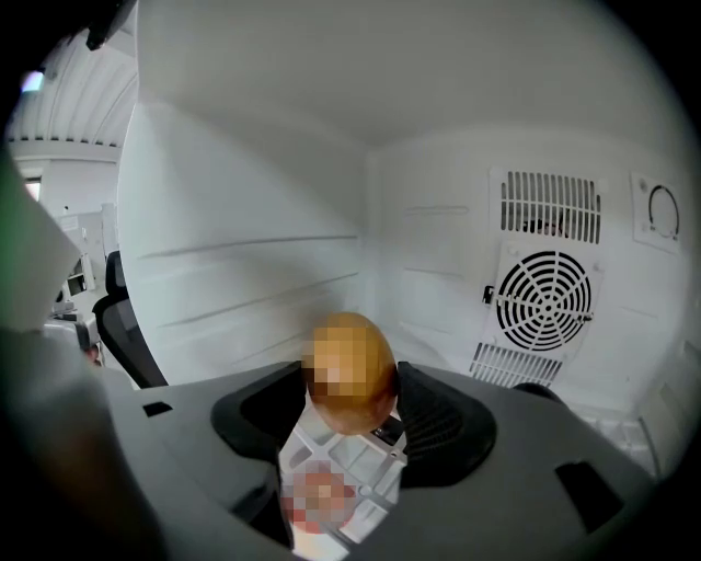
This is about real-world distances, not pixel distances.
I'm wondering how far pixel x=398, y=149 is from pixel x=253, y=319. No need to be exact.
20 cm
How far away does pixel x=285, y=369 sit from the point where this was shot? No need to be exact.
8 cm
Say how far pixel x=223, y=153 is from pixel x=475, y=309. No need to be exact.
21 cm
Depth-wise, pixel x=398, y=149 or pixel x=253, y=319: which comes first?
pixel x=253, y=319
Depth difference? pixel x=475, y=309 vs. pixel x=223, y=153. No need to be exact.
5 cm
